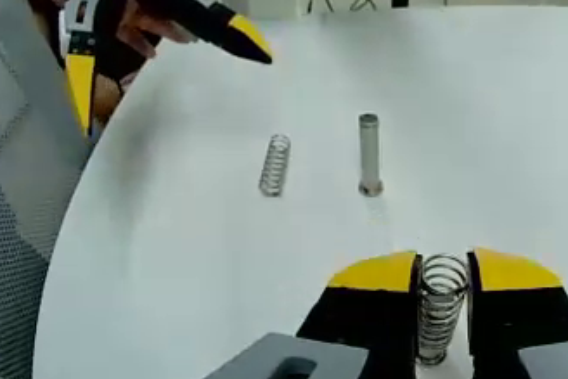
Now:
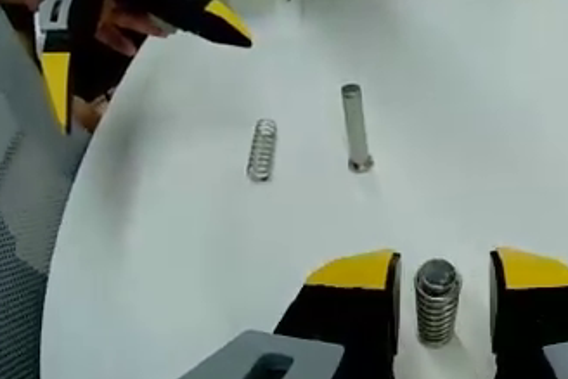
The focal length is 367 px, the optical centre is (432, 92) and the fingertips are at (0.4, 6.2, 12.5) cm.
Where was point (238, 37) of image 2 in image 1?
[259, 53]
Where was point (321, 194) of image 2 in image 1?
[330, 214]
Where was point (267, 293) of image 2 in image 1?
[273, 306]
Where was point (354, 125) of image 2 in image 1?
[368, 152]
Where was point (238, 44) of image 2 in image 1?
[258, 60]
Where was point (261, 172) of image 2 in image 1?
[273, 187]
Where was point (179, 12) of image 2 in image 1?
[202, 23]
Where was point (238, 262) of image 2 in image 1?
[245, 273]
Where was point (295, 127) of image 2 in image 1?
[308, 144]
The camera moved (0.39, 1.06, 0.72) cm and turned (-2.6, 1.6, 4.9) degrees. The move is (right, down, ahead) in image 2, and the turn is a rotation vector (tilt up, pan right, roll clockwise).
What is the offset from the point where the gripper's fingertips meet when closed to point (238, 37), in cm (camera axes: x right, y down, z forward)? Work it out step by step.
Match in image 1: (259, 53)
Lens distortion: too large to triangulate
Depth: about 25.2 cm
Right of the camera: about -14.9 cm
Down from the camera: about -4.3 cm
Offset = (right, down, depth) - fingertips = (-14.9, -4.3, 25.2) - (0.4, 6.2, 12.5) = (-15.3, -10.5, 12.7) cm
Would closing now pinch that exact spot? no
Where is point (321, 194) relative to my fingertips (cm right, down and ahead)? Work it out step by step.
Match in image 1: (330, 214)
Lens distortion: too large to triangulate
Depth: about 20.9 cm
Right of the camera: about -6.7 cm
Down from the camera: about 6.2 cm
Offset = (right, down, depth) - fingertips = (-6.7, 6.2, 20.9) - (0.4, 6.2, 12.5) = (-7.1, 0.0, 8.4) cm
Would closing now pinch that exact spot? no
